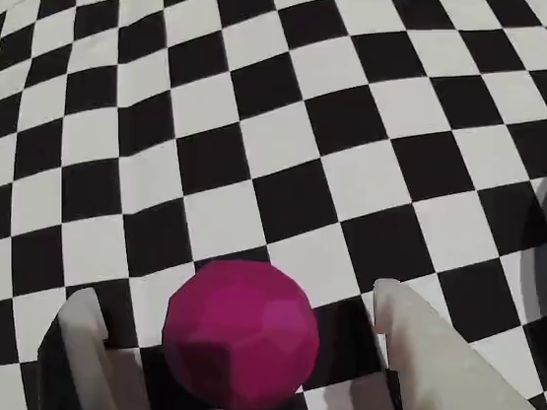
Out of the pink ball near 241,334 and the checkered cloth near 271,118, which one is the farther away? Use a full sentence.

Ranking the pink ball near 241,334 and the checkered cloth near 271,118 by depth, the farther comes out as the checkered cloth.

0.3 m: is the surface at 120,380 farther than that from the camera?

No

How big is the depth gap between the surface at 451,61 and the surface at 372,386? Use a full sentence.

Taking the surface at 372,386 as the reference, the surface at 451,61 is farther away by 0.041 m.

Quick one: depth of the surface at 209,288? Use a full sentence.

Along the camera's viewing axis, the surface at 209,288 is 0.107 m out.

